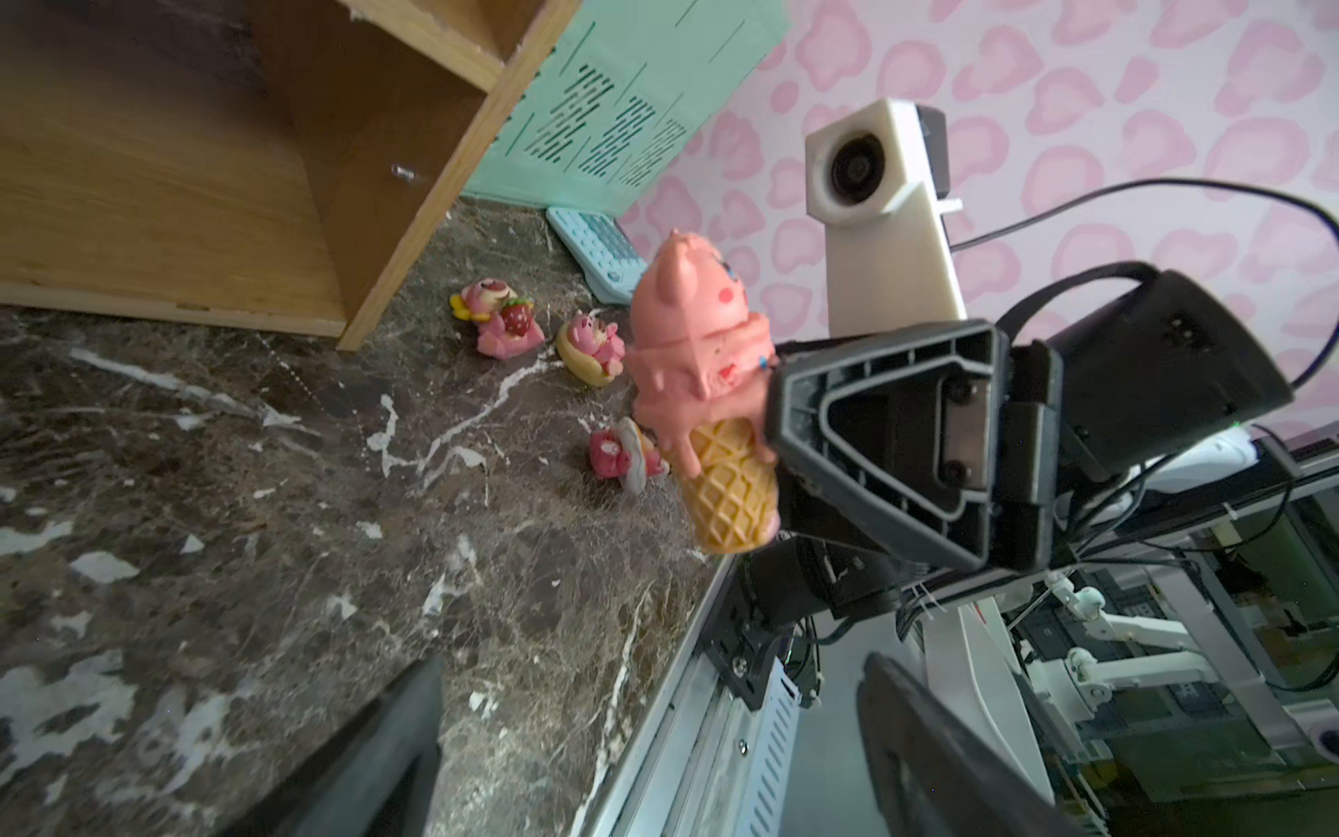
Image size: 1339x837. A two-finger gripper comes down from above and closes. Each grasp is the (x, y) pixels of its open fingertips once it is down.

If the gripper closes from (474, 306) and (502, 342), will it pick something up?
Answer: No

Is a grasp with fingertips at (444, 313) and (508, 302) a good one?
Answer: Yes

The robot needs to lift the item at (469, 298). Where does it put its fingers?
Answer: [[454, 278], [522, 368]]

